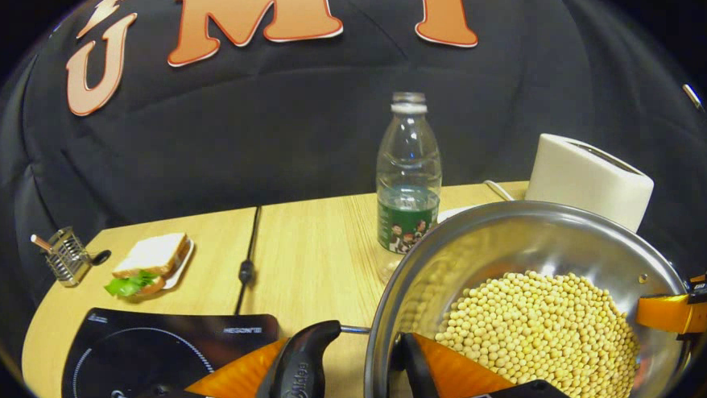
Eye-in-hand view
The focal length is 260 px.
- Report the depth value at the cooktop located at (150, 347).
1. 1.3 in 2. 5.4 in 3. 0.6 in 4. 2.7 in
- 2.
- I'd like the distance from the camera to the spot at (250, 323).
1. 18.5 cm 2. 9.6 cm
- 1.
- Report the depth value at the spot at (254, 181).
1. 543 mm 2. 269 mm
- 1.
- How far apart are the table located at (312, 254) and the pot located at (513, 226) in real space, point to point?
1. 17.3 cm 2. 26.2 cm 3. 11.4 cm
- 2.
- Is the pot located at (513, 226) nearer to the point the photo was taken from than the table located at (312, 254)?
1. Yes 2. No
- 1.
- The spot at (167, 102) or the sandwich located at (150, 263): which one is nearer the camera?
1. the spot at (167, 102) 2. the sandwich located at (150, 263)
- 2.
